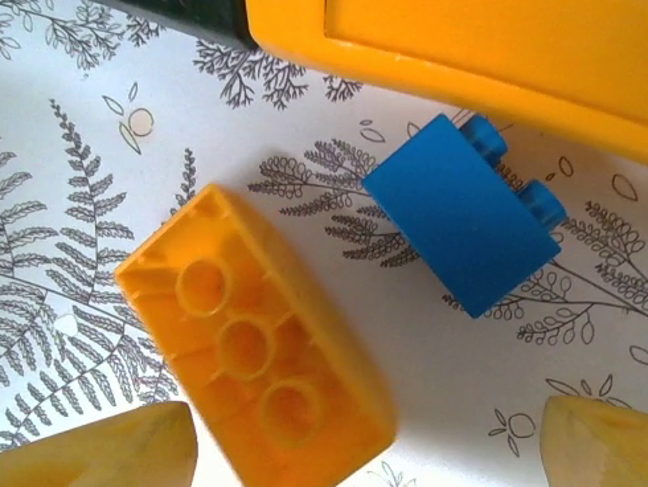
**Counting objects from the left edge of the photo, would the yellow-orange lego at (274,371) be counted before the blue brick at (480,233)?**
Yes

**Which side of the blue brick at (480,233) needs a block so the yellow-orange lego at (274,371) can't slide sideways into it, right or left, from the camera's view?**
Left

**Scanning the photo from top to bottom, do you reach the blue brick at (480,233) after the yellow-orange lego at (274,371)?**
No

